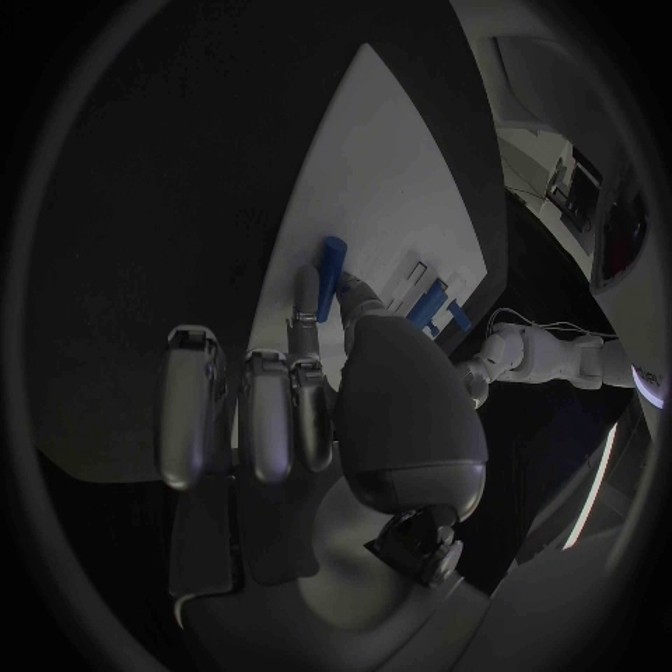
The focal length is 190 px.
Query: What's the depth of the point at (322, 205) in this frame, in mm?
Result: Close to 101 millimetres.
Query: What's the length of the vector from the peg located at (329, 276) to the point at (396, 185), in mm?
Result: Around 71 millimetres.
Query: From where this photo was taken, how far away is the point at (269, 317), in mm?
Result: I'd estimate 138 millimetres.
Query: Give me the range from the camera to the peg located at (329, 276). In mm, please.
Result: About 125 millimetres.
Query: Give the depth of the point at (171, 244) relative to the camera. In mm, please.
Result: Around 76 millimetres.
